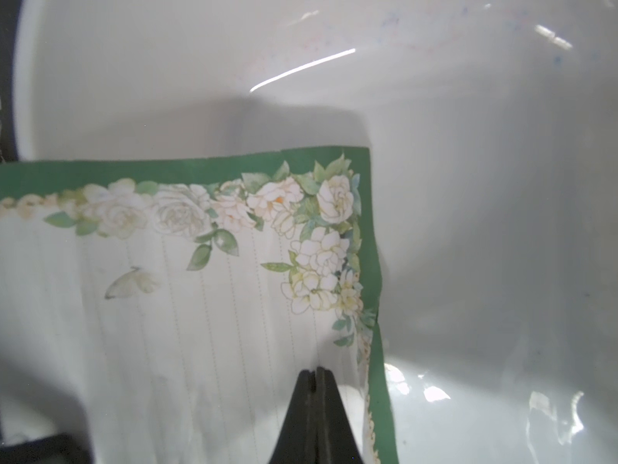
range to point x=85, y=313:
74 mm
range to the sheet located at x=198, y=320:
84 mm
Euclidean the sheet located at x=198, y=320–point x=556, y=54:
133 mm
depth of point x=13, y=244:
69 mm
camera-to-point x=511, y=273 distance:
85 mm
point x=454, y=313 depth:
93 mm
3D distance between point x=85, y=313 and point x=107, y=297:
7 mm
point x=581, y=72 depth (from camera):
74 mm
